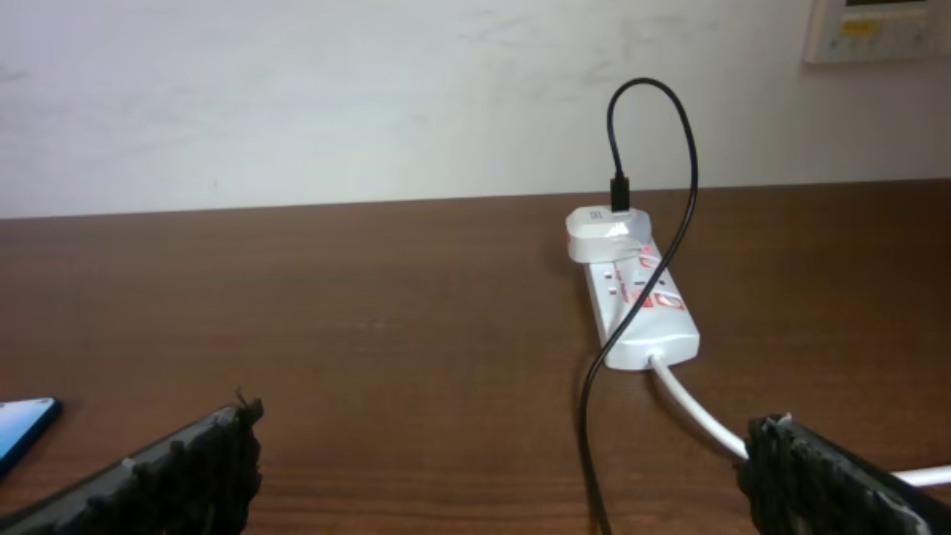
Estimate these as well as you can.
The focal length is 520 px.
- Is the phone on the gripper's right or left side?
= left
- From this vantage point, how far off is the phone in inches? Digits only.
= 13.2
